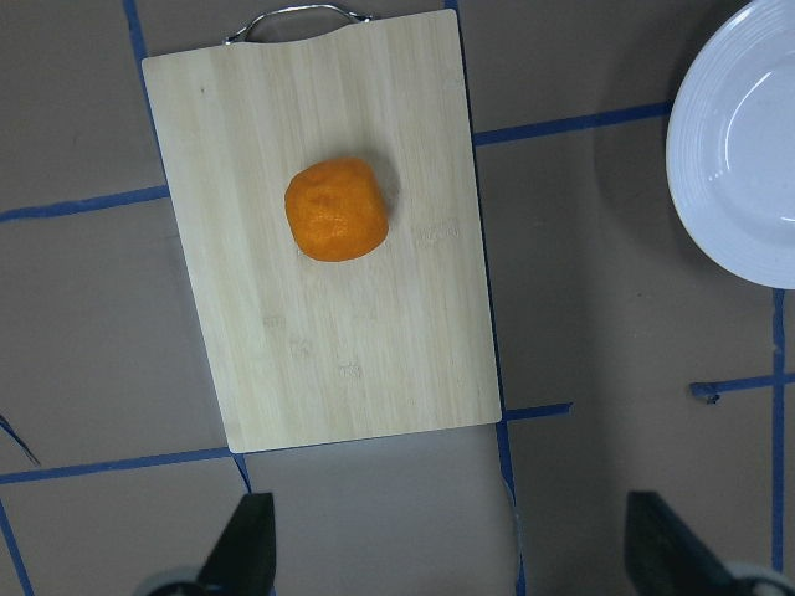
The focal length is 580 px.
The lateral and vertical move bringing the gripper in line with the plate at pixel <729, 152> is 23.6 centimeters right and 13.8 centimeters up.
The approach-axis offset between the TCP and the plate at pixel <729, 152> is 29.7 centimeters.
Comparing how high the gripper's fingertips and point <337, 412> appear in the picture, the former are lower.
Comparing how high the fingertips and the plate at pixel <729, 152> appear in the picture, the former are lower.
